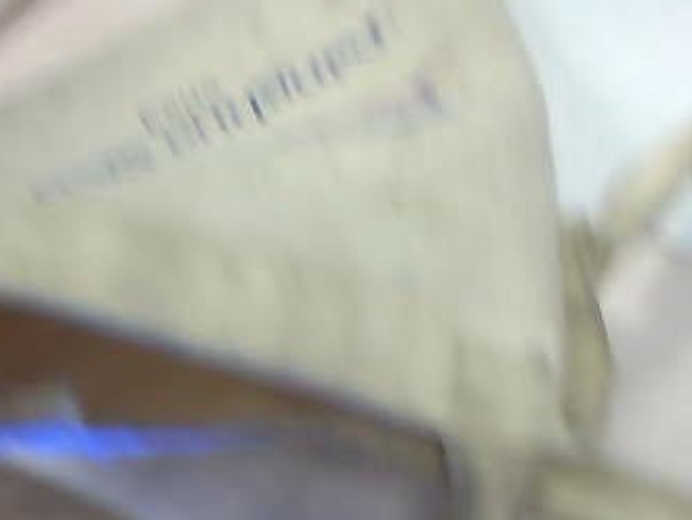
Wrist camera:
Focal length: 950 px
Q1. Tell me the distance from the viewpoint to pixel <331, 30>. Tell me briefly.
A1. About 458 mm from the camera.

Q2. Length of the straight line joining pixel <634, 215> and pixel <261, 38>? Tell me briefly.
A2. It comes to 210 mm.

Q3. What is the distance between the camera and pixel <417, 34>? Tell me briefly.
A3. 440 mm from the camera.

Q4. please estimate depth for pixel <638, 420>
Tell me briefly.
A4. 337 mm, roughly.

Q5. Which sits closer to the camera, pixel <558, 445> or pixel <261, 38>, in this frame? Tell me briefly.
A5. pixel <558, 445>

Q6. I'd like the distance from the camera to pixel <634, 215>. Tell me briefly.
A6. It's 343 mm away.

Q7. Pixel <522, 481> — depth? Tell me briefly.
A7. 297 mm.

